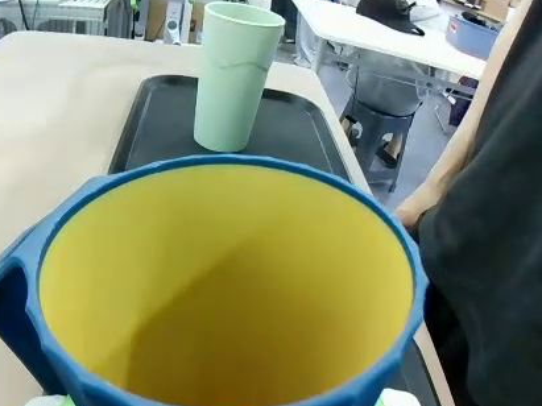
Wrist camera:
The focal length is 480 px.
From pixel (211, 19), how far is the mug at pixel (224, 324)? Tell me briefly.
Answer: About 0.403 meters, straight-line.
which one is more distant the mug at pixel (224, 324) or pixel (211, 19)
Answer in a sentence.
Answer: My answer is pixel (211, 19).
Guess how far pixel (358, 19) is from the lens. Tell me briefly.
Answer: Approximately 1.527 meters.
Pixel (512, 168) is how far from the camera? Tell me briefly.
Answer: 0.393 meters or so.
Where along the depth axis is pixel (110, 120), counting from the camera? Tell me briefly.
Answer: Roughly 0.570 meters from the viewpoint.
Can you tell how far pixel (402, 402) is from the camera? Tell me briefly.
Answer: Somewhere near 0.101 meters.
